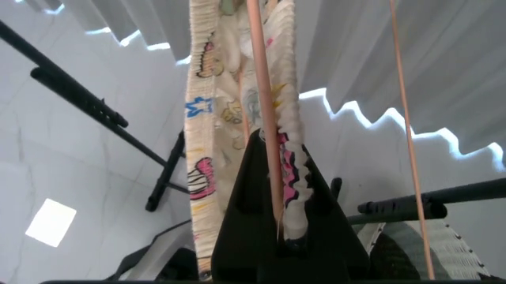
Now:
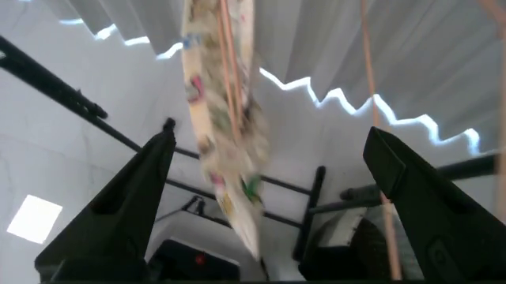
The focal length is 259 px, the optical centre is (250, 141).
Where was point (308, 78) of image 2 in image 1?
[324, 89]
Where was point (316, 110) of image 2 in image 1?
[331, 122]
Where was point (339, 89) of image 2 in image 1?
[355, 102]
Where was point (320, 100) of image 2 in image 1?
[335, 112]
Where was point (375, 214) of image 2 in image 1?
[395, 229]
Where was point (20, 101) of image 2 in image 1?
[45, 108]
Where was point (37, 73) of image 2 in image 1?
[66, 83]
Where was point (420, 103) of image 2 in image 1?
[440, 118]
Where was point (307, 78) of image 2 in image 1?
[322, 89]
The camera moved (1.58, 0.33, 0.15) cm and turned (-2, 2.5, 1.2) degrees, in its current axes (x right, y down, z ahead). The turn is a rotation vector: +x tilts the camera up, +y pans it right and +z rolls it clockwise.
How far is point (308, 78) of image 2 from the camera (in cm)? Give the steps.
Match in image 1: (324, 89)
Lens distortion: small
Without the rotation = (324, 89) rotated by (2, -2.5, -1.2) degrees = (311, 79)
Parallax in x = 311 - 308 = 3 px, too small to triangulate
Depth: about 117.6 cm
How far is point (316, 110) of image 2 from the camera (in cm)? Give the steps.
Match in image 1: (331, 122)
Lens distortion: small
Without the rotation = (331, 122) rotated by (2, -2.5, -1.2) degrees = (318, 112)
Parallax in x = 318 - 316 = 2 px, too small to triangulate
Depth: about 118.1 cm
